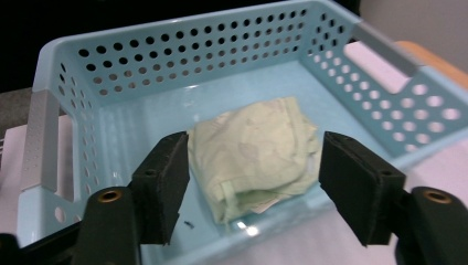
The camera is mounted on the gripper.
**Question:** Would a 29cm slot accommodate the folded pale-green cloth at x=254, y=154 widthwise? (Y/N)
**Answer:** Y.

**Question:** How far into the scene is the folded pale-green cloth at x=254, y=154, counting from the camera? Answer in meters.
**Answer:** 0.209m.

